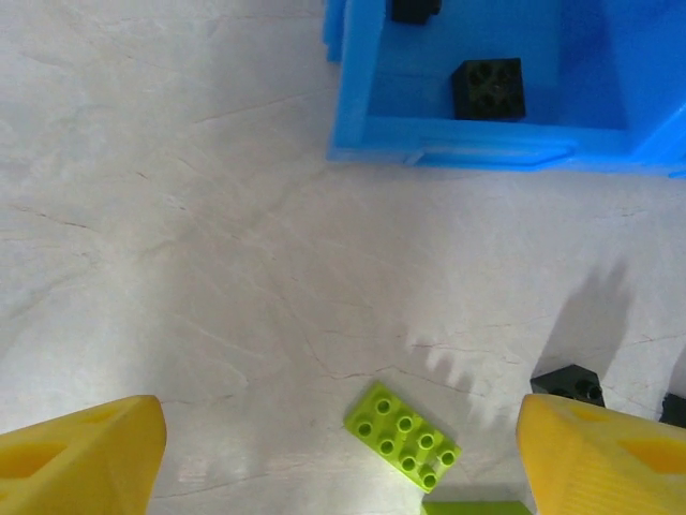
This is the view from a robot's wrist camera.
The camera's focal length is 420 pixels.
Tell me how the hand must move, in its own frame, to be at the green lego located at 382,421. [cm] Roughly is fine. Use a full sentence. The move is 2 centimeters right, 11 centimeters down and 10 centimeters forward.
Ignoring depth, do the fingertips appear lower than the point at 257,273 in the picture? Yes.
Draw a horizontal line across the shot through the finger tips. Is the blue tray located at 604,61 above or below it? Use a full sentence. In the shot, the blue tray located at 604,61 is above the finger tips.
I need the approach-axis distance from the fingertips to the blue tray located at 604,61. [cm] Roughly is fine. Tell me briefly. Roughly 17 centimeters ahead of the tips.
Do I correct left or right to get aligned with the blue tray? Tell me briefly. The blue tray? right.
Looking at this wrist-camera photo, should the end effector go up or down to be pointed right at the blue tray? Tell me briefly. Up in the wrist-cam view.
